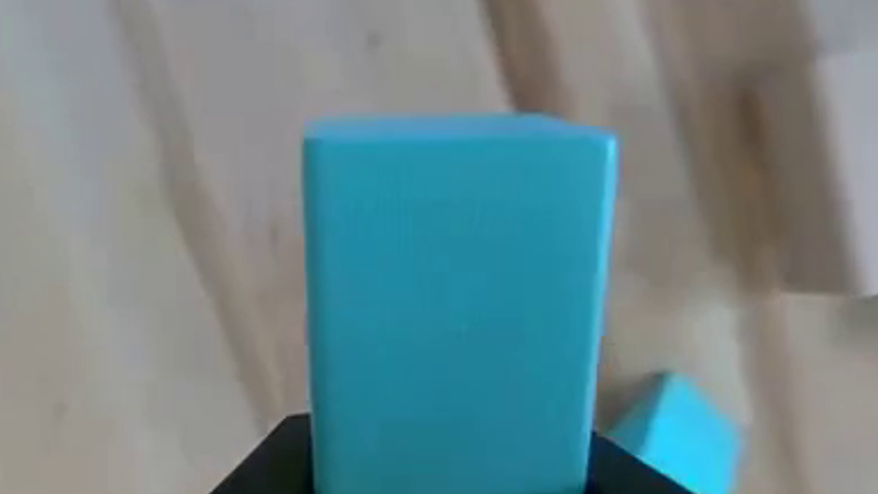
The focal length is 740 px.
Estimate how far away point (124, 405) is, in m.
0.21
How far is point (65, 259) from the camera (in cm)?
21.2
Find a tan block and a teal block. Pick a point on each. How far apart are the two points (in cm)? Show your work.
Tan block: at (860, 110), depth: about 18.3 cm
Teal block: at (460, 204), depth: about 7.0 cm
Difference across the image: about 12.3 cm
Depth difference = 18.3 - 7.0 = 11.3 cm
Distance = sqrt(difference across the image^2 + depth difference^2) = sqrt(12.3^2 + 11.3^2) = 16.7 cm
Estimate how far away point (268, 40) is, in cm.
20.8
